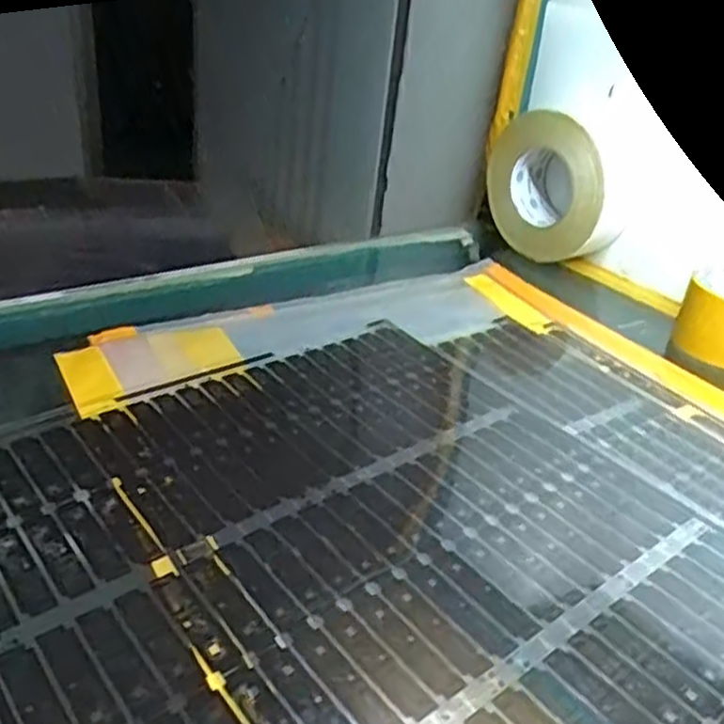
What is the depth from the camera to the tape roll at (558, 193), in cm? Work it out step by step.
Opposite edges: (558, 110), (558, 262)
Physical span across the line of sight ≈ 14.8 cm
Apparent span = 262 − 110 = 152 px
Focal length ≈ 750 px
Distance from the camera = focal length × physical span / apparent span = 750 × 14.8 / 152 = 73.0 cm
